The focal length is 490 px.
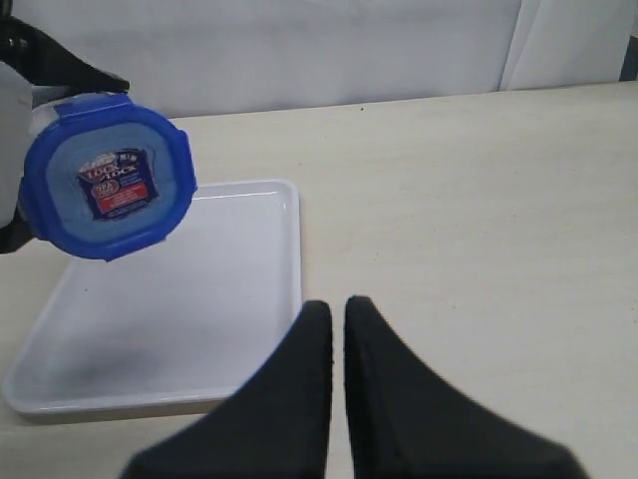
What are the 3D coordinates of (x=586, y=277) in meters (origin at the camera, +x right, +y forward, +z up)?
(0.212, 0.391, -0.046)

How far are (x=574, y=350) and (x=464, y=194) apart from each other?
0.203 m

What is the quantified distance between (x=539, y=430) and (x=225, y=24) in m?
0.565

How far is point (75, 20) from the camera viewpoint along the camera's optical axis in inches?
24.45

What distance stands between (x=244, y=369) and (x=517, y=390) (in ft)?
0.582

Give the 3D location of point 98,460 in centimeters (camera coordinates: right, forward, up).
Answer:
(-12.8, 28.9, -14.1)

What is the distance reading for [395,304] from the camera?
0.377m

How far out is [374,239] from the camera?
44.6 centimetres

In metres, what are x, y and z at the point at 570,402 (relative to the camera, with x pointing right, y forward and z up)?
(0.155, 0.304, -0.112)

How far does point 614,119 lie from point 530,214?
267 millimetres

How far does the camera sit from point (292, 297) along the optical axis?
383mm

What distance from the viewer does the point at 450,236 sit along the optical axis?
0.445 metres

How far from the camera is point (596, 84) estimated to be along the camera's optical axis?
72.6 centimetres

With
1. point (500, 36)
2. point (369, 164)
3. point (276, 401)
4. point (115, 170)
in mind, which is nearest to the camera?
point (276, 401)

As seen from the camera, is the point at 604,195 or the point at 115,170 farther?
the point at 604,195

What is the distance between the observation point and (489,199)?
490 mm

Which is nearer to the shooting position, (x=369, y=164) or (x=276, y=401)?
(x=276, y=401)

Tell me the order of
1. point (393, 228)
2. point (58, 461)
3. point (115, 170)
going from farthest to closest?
1. point (393, 228)
2. point (58, 461)
3. point (115, 170)

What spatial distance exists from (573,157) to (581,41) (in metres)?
0.229

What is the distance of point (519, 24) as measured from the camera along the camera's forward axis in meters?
0.661

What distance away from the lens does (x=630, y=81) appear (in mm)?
733

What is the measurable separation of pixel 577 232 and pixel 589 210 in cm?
4.3

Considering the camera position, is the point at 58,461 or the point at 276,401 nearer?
the point at 276,401
